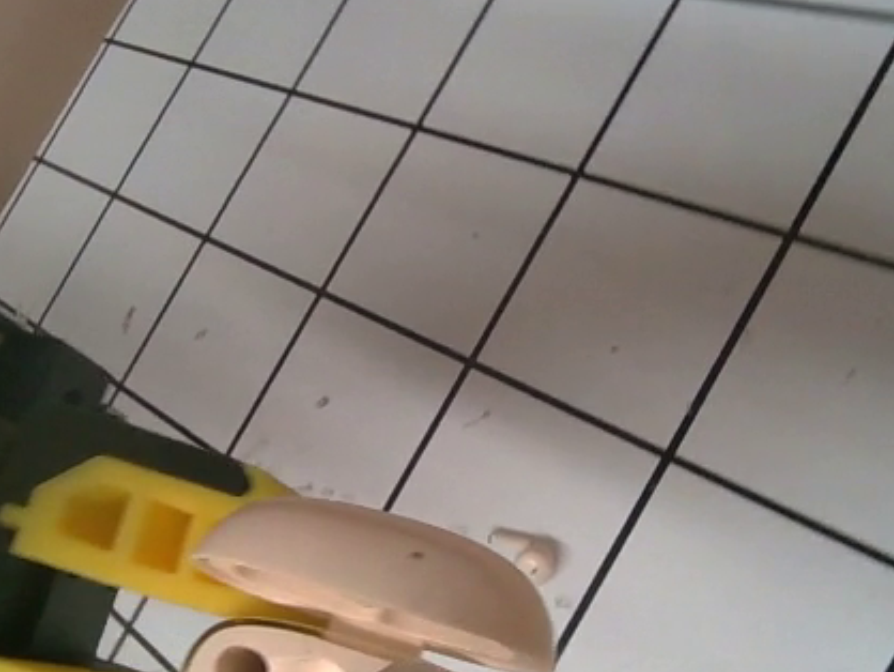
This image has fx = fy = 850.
A vertical partition drawn in the image halfway between the lid and the tile near [875, 388] splits the picture in two. Which part holds the tile near [875, 388]: right or left?
Answer: right
If a spotlight sweeping sideways lit the lid first and then the tile near [875, 388], which way was it moving, right or left?
Answer: right
If this photo were converted to a disparity image with closer points shown lighter, which would be lighter, the tile near [875, 388] or the lid?
Answer: the lid
After a quarter turn clockwise of the image, which of the tile near [875, 388] or the lid lies closer to the right edge?
Answer: the tile
With a single light equally far from each, which of the lid or the tile near [875, 388] would shade a tinier patch of the surface behind it?
Answer: the lid
If an ultrasonic sensor beside the lens pinged both, which echo would return first: the lid or the tile near [875, 388]?
Answer: the lid
